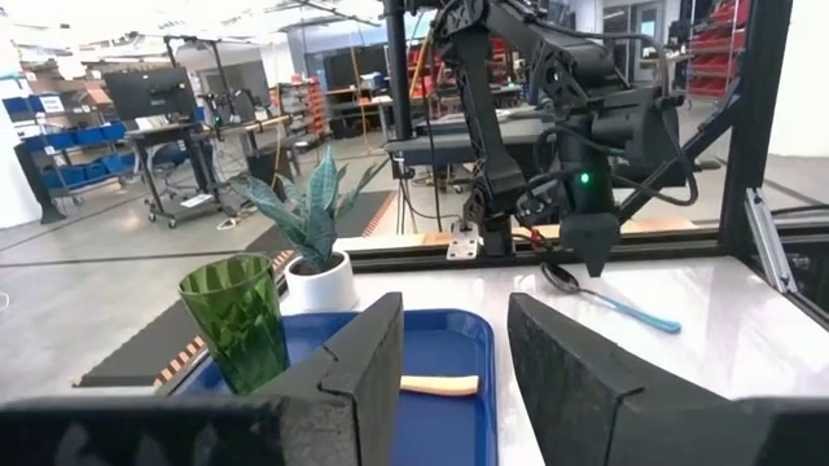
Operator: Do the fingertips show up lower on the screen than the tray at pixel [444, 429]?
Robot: No.
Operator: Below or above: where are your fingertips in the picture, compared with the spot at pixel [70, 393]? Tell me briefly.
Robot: The fingertips appear above the spot at pixel [70, 393] in the picture.
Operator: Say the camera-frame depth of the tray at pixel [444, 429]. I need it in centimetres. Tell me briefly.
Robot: Depth: 39.6cm.
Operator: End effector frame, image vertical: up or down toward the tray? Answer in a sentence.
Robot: Move the hand down.
